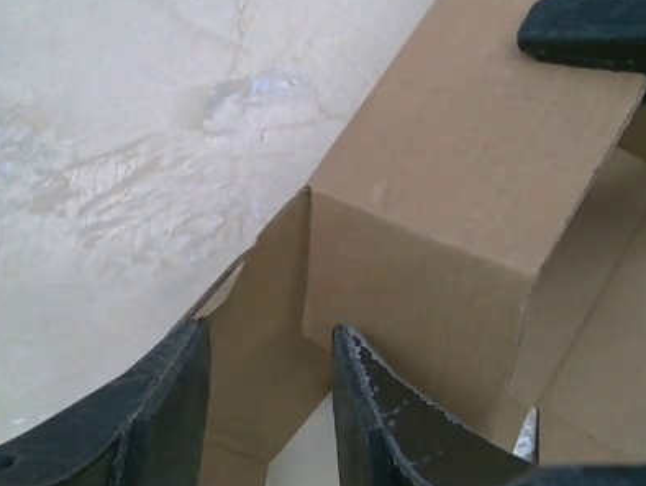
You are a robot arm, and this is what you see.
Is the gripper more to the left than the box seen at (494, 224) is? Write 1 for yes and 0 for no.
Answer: 1
